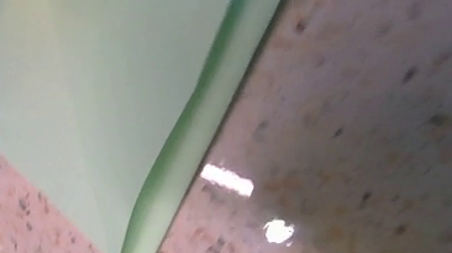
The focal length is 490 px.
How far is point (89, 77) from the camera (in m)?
0.133
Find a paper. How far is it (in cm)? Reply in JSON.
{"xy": [87, 49], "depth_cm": 13.1}
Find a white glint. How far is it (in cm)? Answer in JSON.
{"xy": [221, 177], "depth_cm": 11.3}
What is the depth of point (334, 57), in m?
0.093
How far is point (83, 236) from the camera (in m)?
0.147
